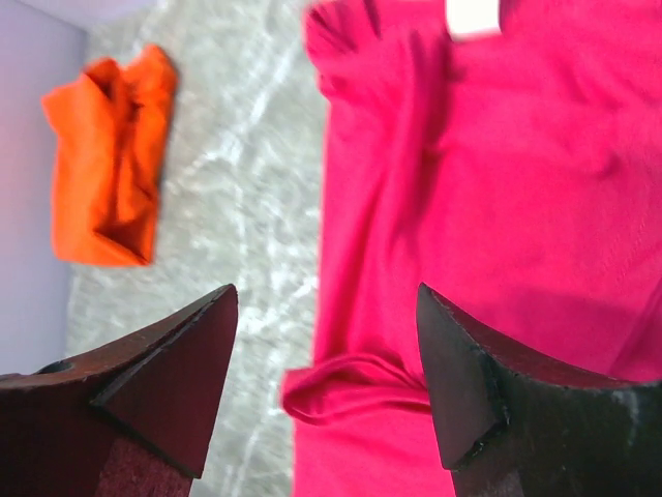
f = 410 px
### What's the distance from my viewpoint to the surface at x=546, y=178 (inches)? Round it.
7 inches or so.

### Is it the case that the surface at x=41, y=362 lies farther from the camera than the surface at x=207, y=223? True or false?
true

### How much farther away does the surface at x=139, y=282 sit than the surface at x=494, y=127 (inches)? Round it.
Depth difference is 9 inches.

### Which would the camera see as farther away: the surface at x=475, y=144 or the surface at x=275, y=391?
The surface at x=275, y=391 lies farther out.

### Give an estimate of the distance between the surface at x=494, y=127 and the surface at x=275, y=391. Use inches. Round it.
Looks like 9 inches.

